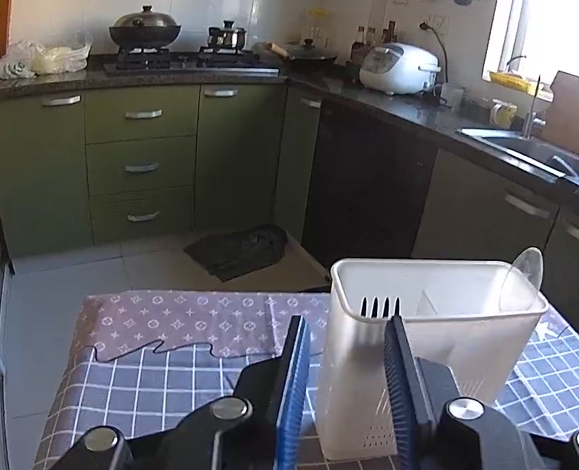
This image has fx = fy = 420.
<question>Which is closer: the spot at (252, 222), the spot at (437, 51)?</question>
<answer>spot at (437, 51)</answer>
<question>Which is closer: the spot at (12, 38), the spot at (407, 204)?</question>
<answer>spot at (407, 204)</answer>
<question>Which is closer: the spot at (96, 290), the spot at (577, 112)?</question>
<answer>spot at (577, 112)</answer>
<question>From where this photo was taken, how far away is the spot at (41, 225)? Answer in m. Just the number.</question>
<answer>1.53</answer>
